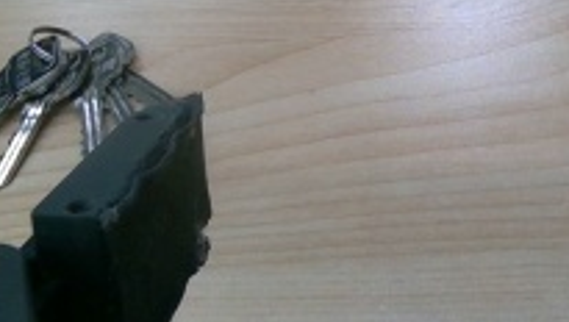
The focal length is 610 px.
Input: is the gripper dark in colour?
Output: yes, the gripper is very dark.
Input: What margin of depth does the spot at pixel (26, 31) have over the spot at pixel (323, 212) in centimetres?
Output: approx. 8.6 cm
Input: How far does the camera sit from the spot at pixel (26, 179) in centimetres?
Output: approx. 18.6 cm
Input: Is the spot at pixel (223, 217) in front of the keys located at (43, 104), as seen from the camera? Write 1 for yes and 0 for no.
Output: 1
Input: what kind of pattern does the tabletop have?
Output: wavy wood grain lines
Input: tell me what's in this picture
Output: a bunch of metal keys lies on a light wooden surface, with a dark gripper part in front of it.
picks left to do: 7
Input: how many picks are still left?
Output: there are 7 picks left.
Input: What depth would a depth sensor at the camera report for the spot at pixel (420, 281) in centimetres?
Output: approx. 13.5 cm
